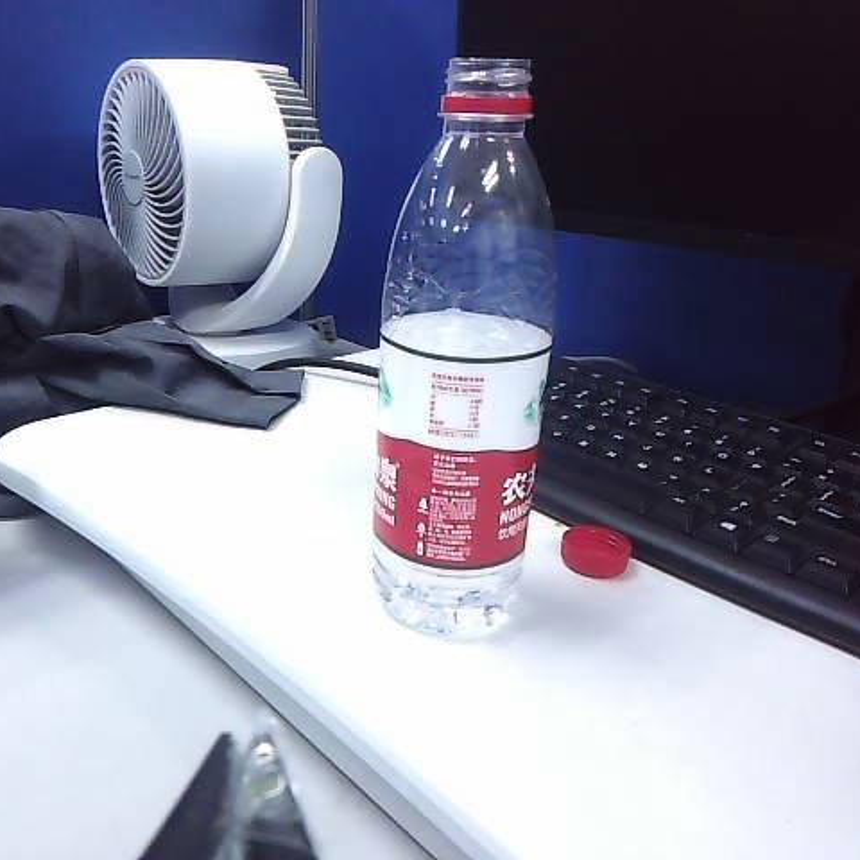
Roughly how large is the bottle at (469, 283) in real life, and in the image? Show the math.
Physical size ≈ 22.2 cm
Endpoints: (444, 634), (485, 59)
Size in pixels = √((485 - 444)² + (634 - 59)²) = 576 px
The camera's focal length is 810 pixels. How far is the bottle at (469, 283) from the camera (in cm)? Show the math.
Distance from the camera = focal length · physical size / size in pixels = 810 · 22.2 / 576 = 31.2 cm
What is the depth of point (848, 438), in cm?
46.5
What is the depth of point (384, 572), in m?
0.355
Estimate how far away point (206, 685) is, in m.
0.389
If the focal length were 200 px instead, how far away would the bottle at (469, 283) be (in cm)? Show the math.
Distance from the camera = focal length · physical size / size in pixels = 200 · 22.2 / 576 = 7.7 cm
